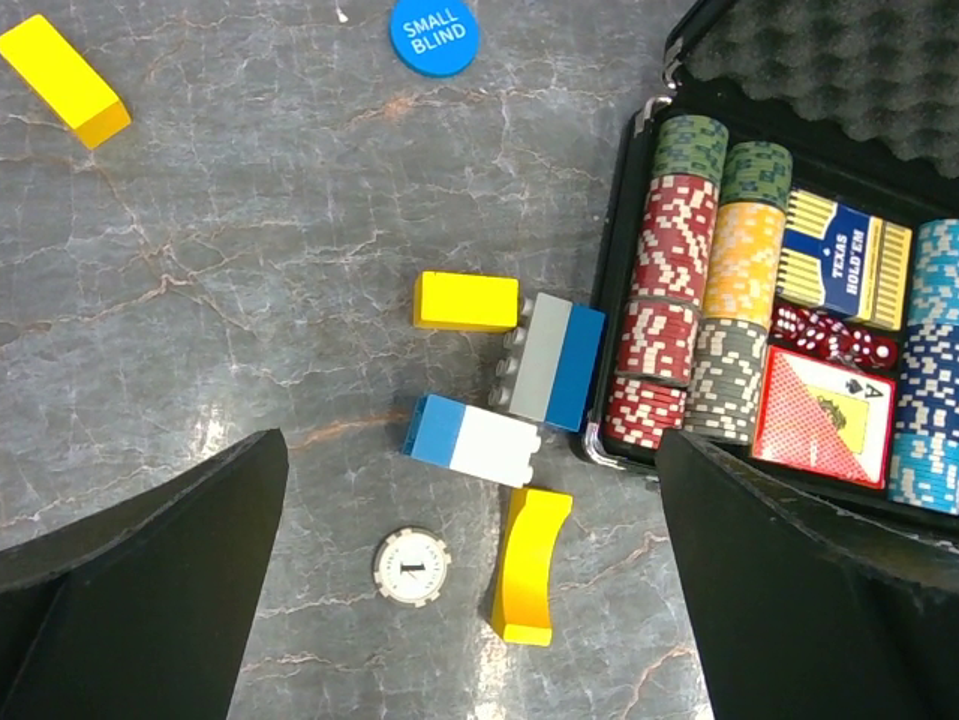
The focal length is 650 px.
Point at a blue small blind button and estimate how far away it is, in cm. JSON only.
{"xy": [433, 30], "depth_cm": 35.8}
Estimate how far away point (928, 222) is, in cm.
40.1
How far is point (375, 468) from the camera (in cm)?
33.2
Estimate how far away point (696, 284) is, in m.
0.337
